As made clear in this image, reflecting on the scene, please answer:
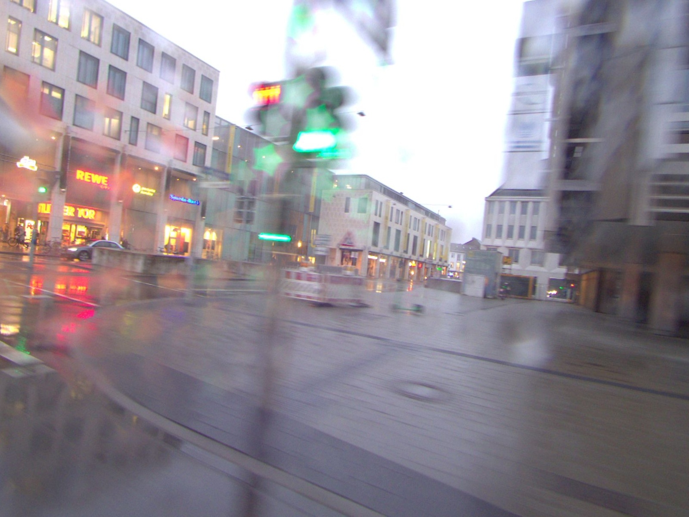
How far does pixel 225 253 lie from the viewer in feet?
182

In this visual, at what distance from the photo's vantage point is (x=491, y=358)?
314 inches

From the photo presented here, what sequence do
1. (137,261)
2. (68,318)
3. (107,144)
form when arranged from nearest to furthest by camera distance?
(68,318) < (137,261) < (107,144)

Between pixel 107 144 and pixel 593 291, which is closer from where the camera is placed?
pixel 593 291

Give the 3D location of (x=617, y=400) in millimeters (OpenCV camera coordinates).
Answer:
(3808, 1909, 6078)

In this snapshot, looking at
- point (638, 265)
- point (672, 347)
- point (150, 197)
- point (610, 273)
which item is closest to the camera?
point (672, 347)

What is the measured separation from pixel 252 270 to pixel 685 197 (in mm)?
20800

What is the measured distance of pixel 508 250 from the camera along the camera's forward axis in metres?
60.4

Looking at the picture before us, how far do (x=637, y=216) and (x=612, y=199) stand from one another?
2.33 feet

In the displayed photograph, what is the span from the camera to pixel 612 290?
30.2 meters

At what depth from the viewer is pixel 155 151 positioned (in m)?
41.5

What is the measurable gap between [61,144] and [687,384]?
4058 cm

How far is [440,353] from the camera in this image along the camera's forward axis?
7.99 meters

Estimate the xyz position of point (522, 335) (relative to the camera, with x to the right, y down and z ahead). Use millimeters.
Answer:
(4729, 1981, 11540)

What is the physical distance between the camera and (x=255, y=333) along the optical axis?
26.1 ft

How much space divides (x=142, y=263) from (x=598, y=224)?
16.5m

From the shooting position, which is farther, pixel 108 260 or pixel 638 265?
pixel 638 265

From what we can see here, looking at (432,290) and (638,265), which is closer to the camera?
(638,265)

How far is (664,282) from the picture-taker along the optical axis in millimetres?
16666

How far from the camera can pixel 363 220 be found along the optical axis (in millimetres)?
71006

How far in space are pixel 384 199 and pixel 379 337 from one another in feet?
221

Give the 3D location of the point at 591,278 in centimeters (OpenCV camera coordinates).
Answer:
(2084, 166, 3692)

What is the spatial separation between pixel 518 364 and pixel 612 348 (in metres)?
4.86
